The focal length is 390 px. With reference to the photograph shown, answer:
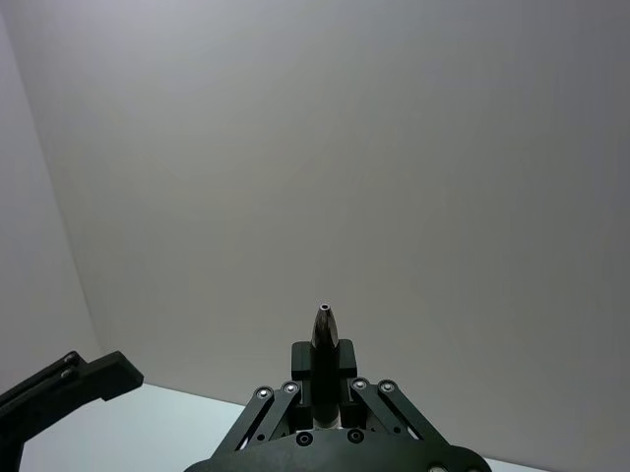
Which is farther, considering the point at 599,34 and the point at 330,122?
the point at 330,122

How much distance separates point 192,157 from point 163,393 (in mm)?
471

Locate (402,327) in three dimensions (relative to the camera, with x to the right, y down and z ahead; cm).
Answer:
(11.1, 11.5, 48.7)

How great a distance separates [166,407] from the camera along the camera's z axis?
0.71 m

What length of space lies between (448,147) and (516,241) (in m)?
0.12

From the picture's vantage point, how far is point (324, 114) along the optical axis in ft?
1.53

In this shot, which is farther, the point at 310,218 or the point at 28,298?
the point at 28,298

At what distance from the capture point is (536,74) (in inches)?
13.55

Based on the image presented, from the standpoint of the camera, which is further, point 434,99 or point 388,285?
point 388,285

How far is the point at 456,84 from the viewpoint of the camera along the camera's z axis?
0.38 meters

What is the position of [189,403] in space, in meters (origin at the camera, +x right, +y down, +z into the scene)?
(-0.229, 0.308, 0.709)

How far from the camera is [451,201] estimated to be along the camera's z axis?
0.41m

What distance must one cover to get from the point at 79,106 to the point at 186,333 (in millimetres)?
465

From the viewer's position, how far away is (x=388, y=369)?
515 millimetres

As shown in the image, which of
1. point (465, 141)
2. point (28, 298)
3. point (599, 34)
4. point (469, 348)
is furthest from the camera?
point (28, 298)

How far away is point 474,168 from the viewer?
0.39 m

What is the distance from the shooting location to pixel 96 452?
2.029 feet

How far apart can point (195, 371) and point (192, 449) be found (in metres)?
0.18

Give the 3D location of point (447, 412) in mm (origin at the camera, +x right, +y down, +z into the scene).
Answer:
(167, 222, 484)

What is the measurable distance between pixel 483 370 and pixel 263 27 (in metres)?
0.49

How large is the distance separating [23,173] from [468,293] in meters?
0.76

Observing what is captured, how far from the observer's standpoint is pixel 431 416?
49.8 cm

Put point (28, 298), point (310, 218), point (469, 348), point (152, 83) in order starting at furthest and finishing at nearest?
point (28, 298), point (152, 83), point (310, 218), point (469, 348)
